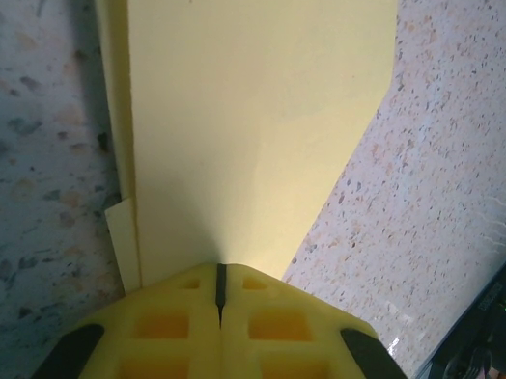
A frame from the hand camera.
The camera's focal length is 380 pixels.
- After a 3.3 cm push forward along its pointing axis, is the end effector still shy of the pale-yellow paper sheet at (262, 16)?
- No.
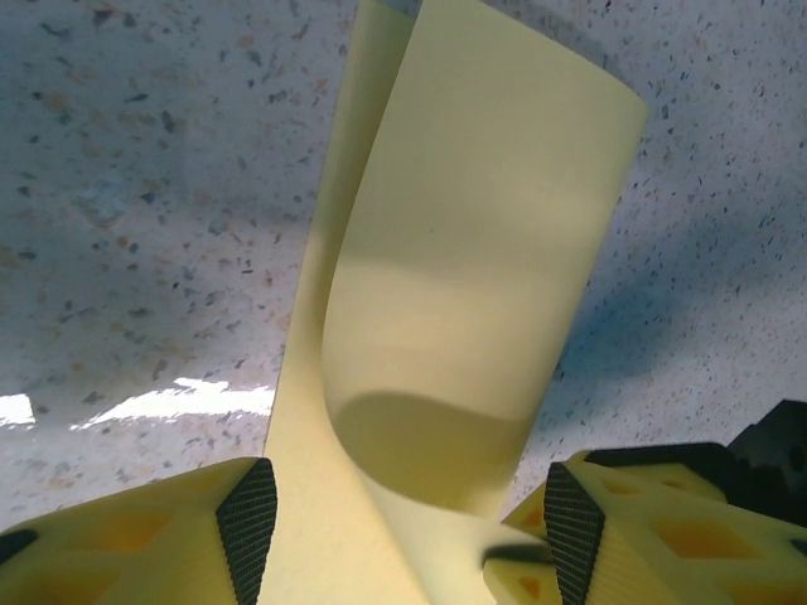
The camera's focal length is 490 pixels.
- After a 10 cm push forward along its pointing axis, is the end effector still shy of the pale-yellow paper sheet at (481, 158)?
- No.
